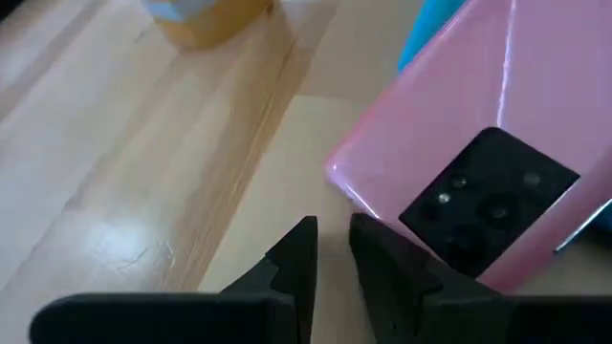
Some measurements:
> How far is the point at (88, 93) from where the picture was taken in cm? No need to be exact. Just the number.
18
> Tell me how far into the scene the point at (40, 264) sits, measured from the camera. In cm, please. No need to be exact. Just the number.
13
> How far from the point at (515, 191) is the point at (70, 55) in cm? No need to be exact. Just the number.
27
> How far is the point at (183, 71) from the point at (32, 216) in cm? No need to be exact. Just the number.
10
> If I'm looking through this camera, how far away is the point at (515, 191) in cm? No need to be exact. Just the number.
9
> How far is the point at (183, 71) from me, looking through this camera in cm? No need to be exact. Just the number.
17
